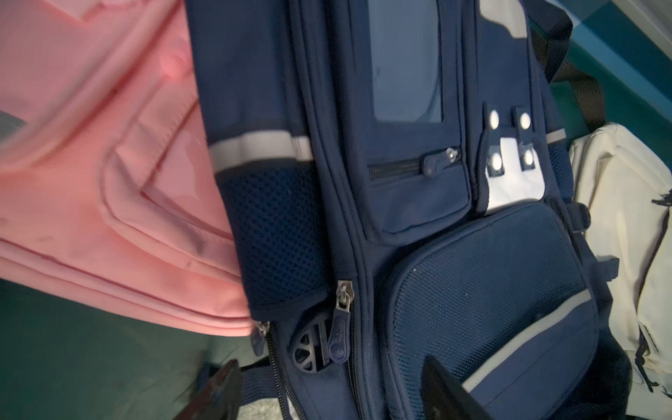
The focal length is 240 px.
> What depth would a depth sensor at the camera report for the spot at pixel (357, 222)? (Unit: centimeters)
12.6 cm.
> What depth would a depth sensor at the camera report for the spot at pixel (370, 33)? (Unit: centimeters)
13.0 cm.
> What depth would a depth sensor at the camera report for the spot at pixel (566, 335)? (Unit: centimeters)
20.6 cm.
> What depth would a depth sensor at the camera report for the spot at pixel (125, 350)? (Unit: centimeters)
15.4 cm.
